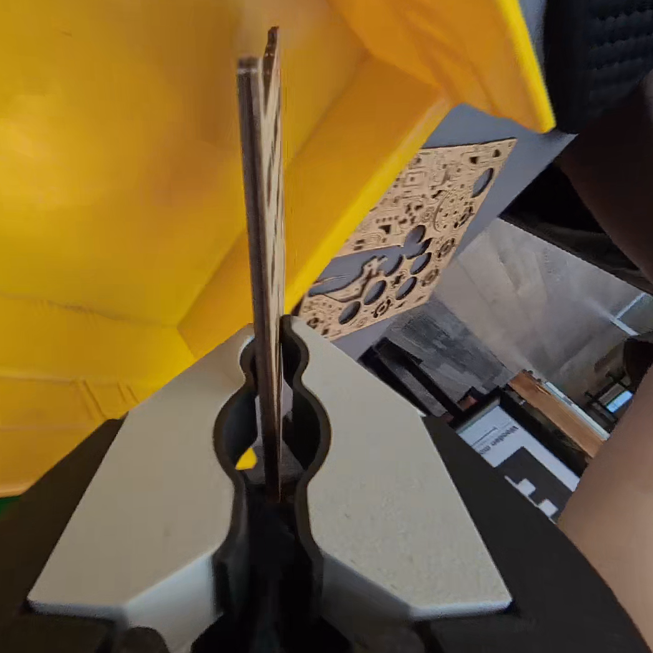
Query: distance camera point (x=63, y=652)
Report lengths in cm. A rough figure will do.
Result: 5 cm
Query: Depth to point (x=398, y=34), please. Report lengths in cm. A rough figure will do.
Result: 22 cm
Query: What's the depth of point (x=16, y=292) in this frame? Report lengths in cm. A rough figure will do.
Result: 22 cm
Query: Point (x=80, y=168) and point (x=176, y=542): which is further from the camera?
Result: Point (x=80, y=168)
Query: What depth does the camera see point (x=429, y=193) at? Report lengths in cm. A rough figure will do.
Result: 38 cm
